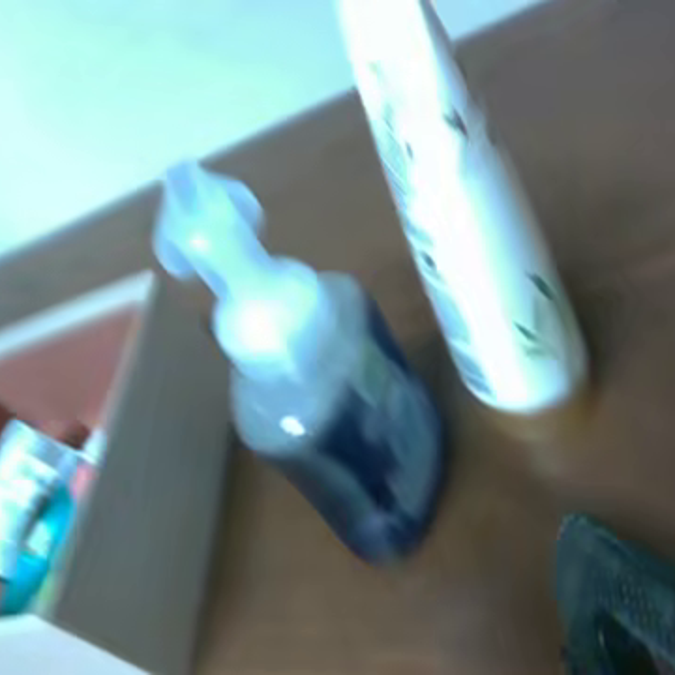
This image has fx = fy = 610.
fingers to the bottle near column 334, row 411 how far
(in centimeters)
About 11.4 cm straight-line.
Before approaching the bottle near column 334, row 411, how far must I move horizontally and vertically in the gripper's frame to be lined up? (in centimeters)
Shift 2.7 cm to the right and 3.7 cm down.
